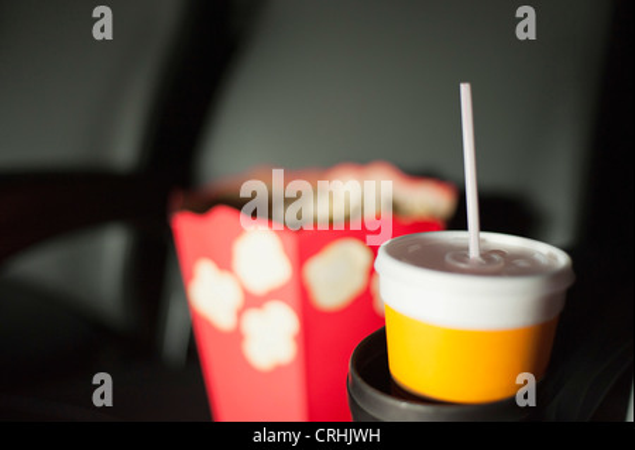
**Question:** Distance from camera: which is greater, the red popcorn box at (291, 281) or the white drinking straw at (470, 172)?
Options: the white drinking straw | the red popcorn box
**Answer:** the red popcorn box

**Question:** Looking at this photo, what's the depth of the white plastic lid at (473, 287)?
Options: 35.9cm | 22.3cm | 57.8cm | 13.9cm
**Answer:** 35.9cm

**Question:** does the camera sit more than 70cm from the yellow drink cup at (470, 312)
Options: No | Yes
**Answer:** No

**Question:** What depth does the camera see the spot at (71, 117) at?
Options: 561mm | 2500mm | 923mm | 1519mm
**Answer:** 561mm

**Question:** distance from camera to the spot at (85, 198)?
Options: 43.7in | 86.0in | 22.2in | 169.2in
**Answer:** 22.2in

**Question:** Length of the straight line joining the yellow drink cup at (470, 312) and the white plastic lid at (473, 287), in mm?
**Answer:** 13mm

